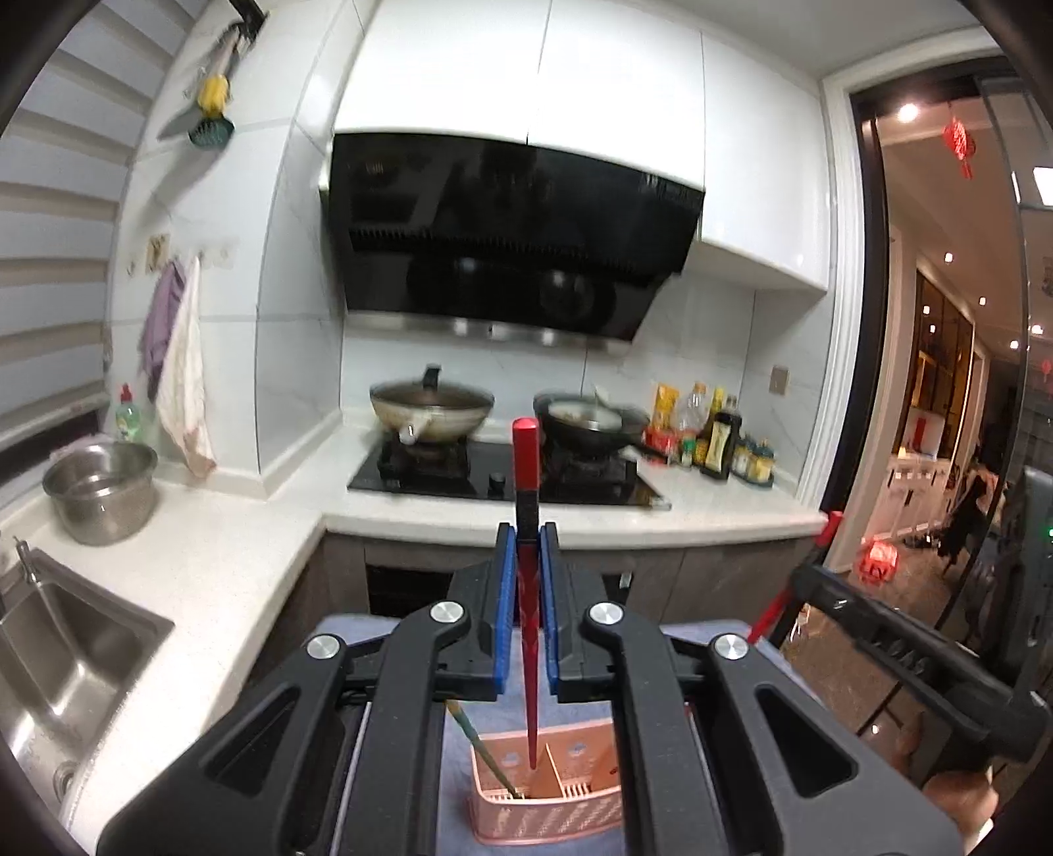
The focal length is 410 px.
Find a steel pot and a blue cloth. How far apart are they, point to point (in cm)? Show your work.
Steel pot: at (429, 411), depth ≈ 88.4 cm
Blue cloth: at (506, 714), depth ≈ 39.3 cm
Difference in the image plane ≈ 42.2 cm
Depth difference = 88.4 − 39.3 = 49.1 cm
Distance = √(difference in the image plane² + depth difference²) = √(42.2² + 49.1²) = 64.7 cm
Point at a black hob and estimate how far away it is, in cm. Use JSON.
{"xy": [469, 467], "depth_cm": 101.5}
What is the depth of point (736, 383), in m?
1.421
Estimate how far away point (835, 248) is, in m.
0.893
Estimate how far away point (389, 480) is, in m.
0.881
